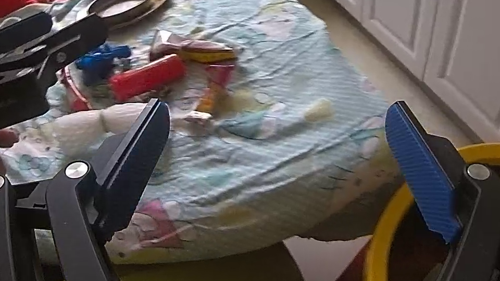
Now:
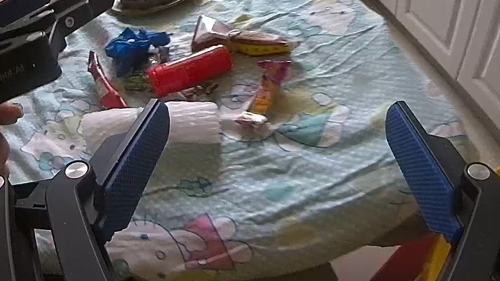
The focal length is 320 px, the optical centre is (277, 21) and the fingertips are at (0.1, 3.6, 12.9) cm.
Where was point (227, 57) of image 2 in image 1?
[180, 65]
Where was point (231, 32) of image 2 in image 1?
[183, 42]
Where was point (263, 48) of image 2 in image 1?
[212, 55]
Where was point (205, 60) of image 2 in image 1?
[160, 68]
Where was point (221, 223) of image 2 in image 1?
[170, 205]
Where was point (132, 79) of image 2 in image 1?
[98, 88]
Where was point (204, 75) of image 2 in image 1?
[159, 81]
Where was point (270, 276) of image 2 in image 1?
[219, 256]
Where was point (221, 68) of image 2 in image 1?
[174, 74]
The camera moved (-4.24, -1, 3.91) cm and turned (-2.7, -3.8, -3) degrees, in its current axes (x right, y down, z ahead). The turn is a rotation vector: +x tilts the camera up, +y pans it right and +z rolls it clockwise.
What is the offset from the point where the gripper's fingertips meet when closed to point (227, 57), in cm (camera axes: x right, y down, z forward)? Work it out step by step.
In image 1: (180, 65)
Lens distortion: too large to triangulate
Depth by eye ≈ 35.0 cm
Right of the camera = (x − centre x) × depth ÷ focal length = (227 − 277) × 35.0 ÷ 320 = -5.5 cm
Down from the camera = (y − centre y) × depth ÷ focal length = (57 − 21) × 35.0 ÷ 320 = 3.9 cm
Offset = (right, down, depth) − fingertips = (-5.5, 3.9, 35.0) − (0.1, 3.6, 12.9) = (-5.6, 0.3, 22.1) cm
Is that point where the fingertips would close? no
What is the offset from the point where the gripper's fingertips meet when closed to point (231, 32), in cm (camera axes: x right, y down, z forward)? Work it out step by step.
In image 1: (183, 42)
Lens distortion: too large to triangulate
Depth by eye ≈ 37.7 cm
Right of the camera = (x − centre x) × depth ÷ focal length = (231 − 277) × 37.7 ÷ 320 = -5.4 cm
Down from the camera = (y − centre y) × depth ÷ focal length = (32 − 21) × 37.7 ÷ 320 = 1.3 cm
Offset = (right, down, depth) − fingertips = (-5.4, 1.3, 37.7) − (0.1, 3.6, 12.9) = (-5.5, -2.3, 24.8) cm
Is that point where the fingertips would close? no
